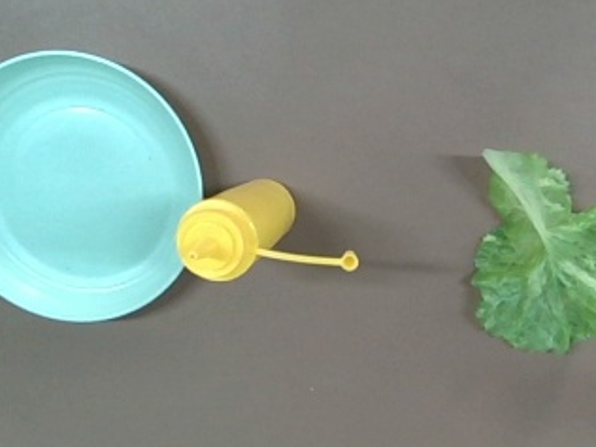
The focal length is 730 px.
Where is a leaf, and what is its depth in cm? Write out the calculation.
Position in the image: (546, 270)
Opposite edges: (544, 349), (560, 171)
Size in pixels = sqrt((560 - 544)^2 + (349 - 171)^2) = 179 px
True size: about 13.7 cm
Distance from the camera = focal length * true size / size in pixels = 730 * 13.7 / 179 = 55.9 cm
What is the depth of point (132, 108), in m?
0.530
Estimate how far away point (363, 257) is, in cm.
56.0
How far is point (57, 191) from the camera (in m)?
0.550
